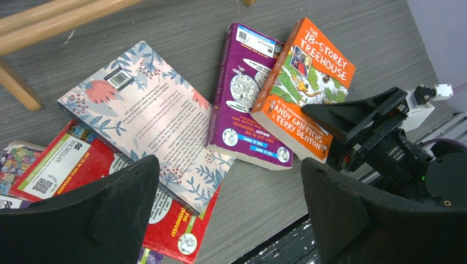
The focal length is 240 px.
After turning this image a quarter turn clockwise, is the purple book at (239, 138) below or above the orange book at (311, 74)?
above
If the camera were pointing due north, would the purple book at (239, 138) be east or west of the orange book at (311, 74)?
west
